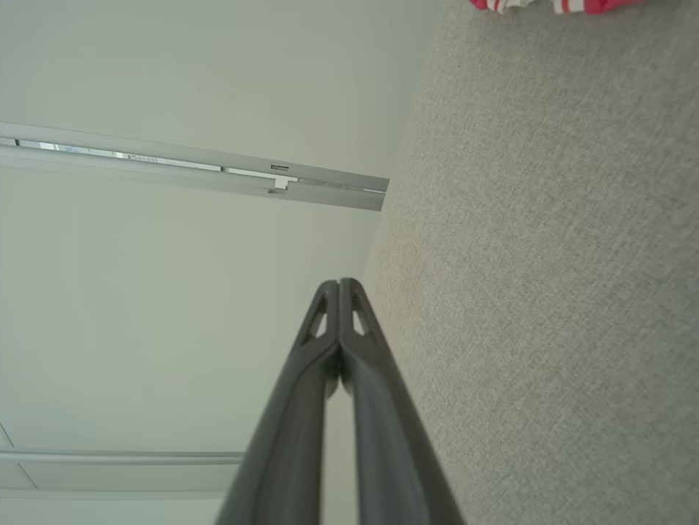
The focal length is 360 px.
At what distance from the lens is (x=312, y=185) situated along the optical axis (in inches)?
29.47

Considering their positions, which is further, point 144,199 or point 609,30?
point 144,199

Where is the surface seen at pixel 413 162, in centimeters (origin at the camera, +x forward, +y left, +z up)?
(34.3, -6.1, 9.4)

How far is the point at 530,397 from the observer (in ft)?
0.572

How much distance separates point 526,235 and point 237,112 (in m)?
0.612

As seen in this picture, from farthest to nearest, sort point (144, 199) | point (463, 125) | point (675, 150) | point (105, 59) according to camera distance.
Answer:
1. point (144, 199)
2. point (105, 59)
3. point (463, 125)
4. point (675, 150)

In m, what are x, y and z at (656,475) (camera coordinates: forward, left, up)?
(0.123, -0.104, -0.072)

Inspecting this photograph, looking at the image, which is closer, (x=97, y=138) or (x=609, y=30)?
(x=609, y=30)

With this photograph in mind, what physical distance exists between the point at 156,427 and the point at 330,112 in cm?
109.2

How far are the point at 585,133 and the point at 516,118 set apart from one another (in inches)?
2.01

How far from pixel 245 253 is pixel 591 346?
0.740 metres

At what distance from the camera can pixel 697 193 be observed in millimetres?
119

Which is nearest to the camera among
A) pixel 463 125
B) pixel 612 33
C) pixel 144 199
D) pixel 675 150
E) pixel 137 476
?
pixel 675 150

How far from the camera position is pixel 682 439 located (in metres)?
0.117

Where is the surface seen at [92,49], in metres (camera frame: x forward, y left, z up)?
(0.568, 0.429, 0.358)

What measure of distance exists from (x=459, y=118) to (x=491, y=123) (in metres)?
0.044

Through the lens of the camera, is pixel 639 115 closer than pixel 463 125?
Yes

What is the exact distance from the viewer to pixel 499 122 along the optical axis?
0.221 metres

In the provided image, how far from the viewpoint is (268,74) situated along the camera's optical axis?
62.7 centimetres

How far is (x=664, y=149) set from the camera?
130 mm

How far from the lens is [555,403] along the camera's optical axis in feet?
0.530

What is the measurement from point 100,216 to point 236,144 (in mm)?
330

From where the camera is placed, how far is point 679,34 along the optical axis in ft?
0.416
